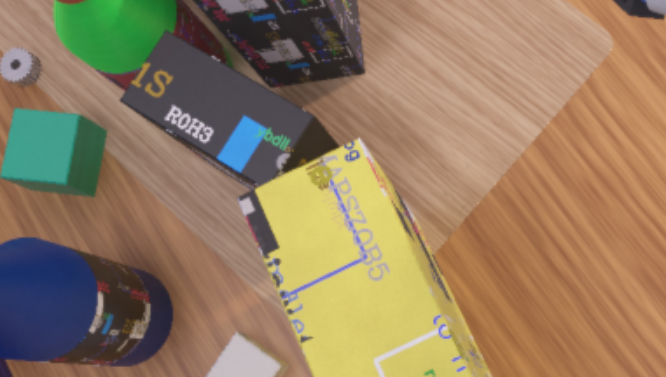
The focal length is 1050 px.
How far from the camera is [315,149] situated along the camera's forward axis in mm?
510

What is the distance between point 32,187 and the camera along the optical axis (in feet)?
2.185

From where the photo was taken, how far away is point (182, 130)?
49.2 centimetres

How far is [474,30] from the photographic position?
64.6 cm

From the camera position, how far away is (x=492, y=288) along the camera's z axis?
61.7cm
